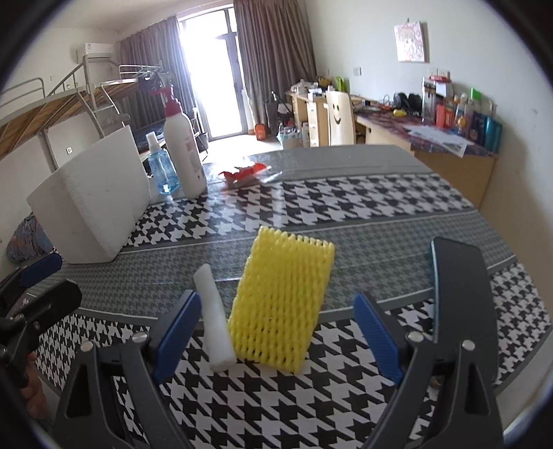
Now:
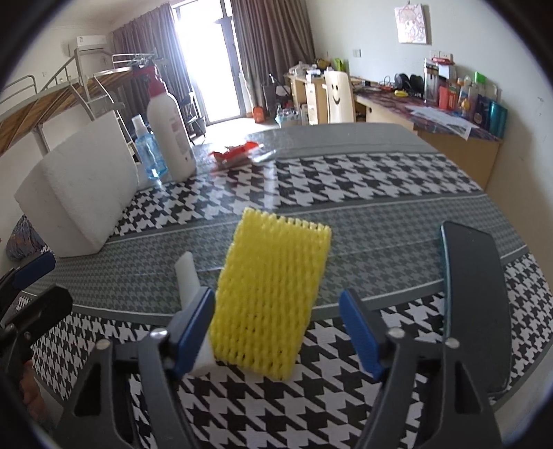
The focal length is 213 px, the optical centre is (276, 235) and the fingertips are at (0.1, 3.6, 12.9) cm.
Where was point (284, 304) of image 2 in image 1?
[295, 309]
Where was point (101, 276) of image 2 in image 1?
[116, 283]
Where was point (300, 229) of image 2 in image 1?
[308, 245]
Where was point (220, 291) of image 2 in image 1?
[238, 298]
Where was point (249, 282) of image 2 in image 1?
[265, 290]
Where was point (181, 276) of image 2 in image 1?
[200, 285]
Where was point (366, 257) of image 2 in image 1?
[364, 270]
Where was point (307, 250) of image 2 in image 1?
[314, 263]
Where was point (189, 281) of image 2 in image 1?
[208, 290]
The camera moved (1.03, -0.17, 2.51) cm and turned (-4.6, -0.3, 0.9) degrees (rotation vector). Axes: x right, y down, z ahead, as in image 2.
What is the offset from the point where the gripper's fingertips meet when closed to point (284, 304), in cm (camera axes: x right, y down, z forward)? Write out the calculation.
In image 1: (295, 309)
Lens distortion: small
Corrected for the turn = (295, 309) rotated by (4.6, 0.3, -0.9) degrees = (297, 290)
Shift in y = 290 - 304 = -14 px
Pixels from centre = 290 - 235 = 55 px
Depth = (focal length * move down - pixels from centre * move ahead) / shift = (213 * (-0.17) - 55 * 2.51) / (-14) = (-36.21 - 138.05) / (-14) = -174.26 / (-14) = 12.4 cm
Right of the camera ~ 0.5 cm
Down from the camera ~ 4.2 cm
Offset = (right, down, depth) - fingertips = (0.5, 4.2, 12.4) - (0.1, 3.6, 12.9) = (0.4, 0.6, -0.5) cm
Between the fingers? yes
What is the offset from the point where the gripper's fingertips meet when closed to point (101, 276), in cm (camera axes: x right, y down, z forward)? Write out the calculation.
In image 1: (116, 283)
Lens distortion: too large to triangulate
Estimated depth ~ 18.5 cm
Right of the camera ~ -20.9 cm
Down from the camera ~ 4.9 cm
Offset = (right, down, depth) - fingertips = (-20.9, 4.9, 18.5) - (0.1, 3.6, 12.9) = (-21.0, 1.3, 5.6) cm
Between the fingers? no
